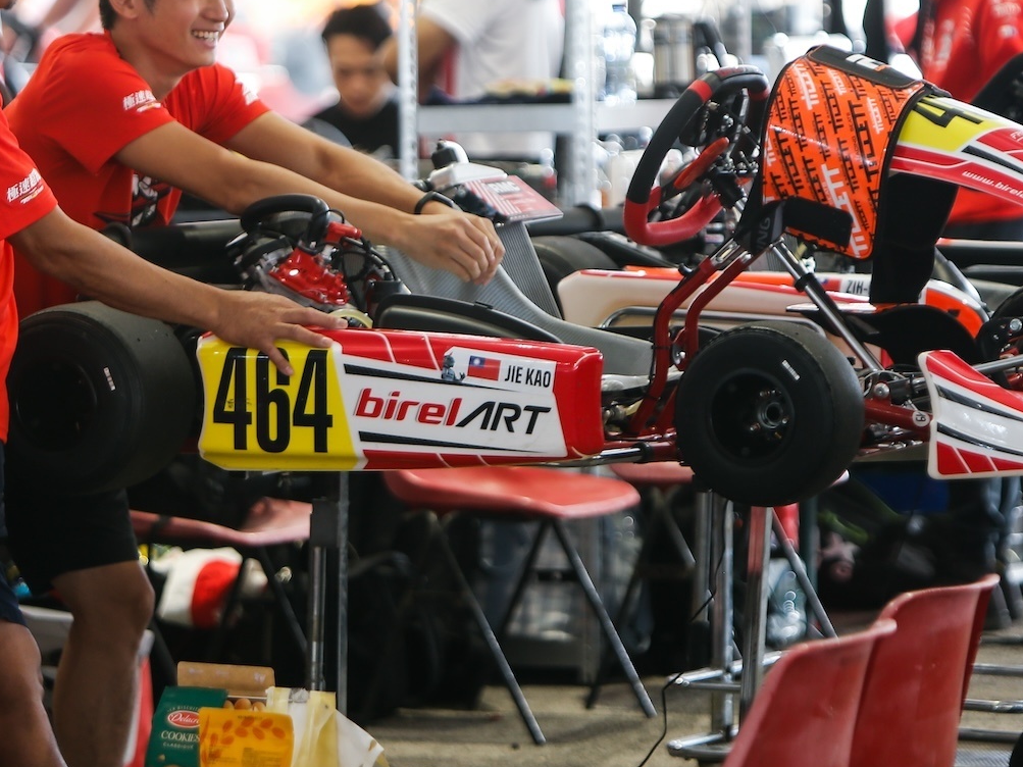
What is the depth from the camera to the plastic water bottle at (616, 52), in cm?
1526.6
